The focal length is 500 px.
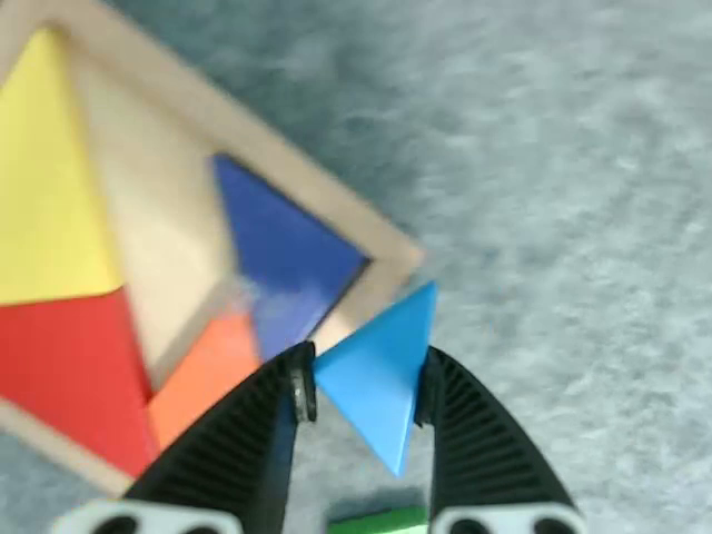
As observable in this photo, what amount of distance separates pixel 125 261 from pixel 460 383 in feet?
0.327

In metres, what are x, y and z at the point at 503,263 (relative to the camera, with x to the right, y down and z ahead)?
(0.040, -0.001, 0.149)

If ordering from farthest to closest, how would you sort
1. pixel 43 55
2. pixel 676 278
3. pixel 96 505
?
1. pixel 676 278
2. pixel 43 55
3. pixel 96 505

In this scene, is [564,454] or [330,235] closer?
[330,235]

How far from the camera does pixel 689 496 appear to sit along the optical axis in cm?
17.0

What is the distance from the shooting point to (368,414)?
0.113 metres

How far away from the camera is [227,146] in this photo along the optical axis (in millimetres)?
132

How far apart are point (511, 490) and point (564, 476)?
103 millimetres

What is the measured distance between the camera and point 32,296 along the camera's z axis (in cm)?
13.7

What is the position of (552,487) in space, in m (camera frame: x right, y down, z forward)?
(0.029, 0.035, 0.080)

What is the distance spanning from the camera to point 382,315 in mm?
115

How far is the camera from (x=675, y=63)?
0.138m

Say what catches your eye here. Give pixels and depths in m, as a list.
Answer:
- grey mat (579, 168): 0.143 m
- red triangle (67, 367): 0.143 m
- yellow triangle (50, 189): 0.132 m
- blue triangle (379, 356): 0.113 m

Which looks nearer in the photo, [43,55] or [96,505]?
[96,505]

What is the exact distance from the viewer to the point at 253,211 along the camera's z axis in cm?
13.5

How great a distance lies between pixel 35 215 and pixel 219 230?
4.7 cm

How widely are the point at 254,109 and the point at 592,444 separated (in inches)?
5.81

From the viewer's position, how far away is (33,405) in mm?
146
